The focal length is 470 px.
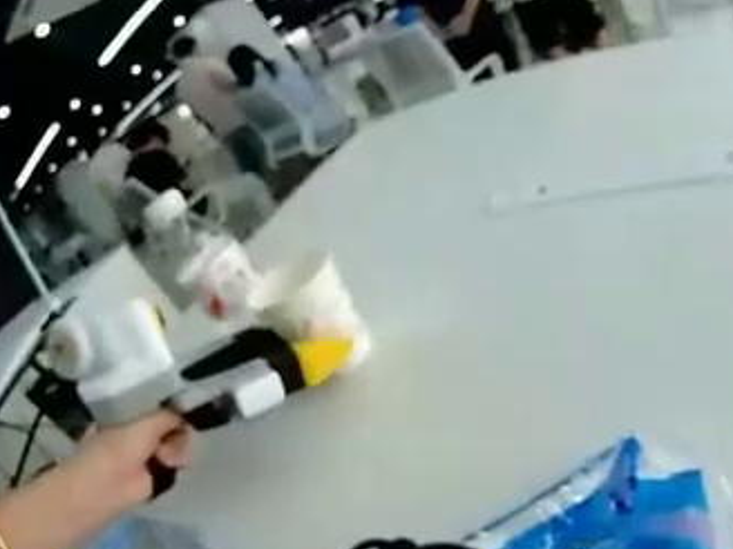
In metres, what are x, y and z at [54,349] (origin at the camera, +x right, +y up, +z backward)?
(-0.175, -0.036, -0.223)

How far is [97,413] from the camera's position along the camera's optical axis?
23.7 cm

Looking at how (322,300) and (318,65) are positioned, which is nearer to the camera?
(322,300)

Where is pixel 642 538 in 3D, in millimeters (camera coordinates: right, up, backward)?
(102, -86, -127)

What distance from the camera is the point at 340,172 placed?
0.851 metres

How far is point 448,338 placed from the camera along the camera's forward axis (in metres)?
0.323

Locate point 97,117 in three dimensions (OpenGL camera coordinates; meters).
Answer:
(-2.727, 1.790, -4.234)

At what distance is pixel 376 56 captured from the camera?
2.472m

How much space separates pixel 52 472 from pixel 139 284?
191.0 centimetres

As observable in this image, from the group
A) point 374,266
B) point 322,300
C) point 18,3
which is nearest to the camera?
point 322,300

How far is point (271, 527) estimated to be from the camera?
9.83 inches

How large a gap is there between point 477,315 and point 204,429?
0.198 metres

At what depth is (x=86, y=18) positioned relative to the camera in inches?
127.07

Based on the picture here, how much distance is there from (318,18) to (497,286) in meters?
3.361

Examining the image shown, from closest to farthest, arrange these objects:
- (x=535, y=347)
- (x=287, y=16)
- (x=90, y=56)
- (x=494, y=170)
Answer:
(x=535, y=347), (x=494, y=170), (x=287, y=16), (x=90, y=56)

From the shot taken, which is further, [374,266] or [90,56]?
[90,56]

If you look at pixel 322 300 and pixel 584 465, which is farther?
pixel 322 300

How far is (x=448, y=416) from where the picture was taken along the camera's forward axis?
0.263 meters

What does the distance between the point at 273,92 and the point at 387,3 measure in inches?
62.12

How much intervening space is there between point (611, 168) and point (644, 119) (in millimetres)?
129

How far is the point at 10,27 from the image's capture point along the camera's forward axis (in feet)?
7.142

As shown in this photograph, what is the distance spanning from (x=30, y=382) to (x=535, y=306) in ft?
5.910

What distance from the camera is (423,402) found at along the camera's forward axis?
28.2 cm
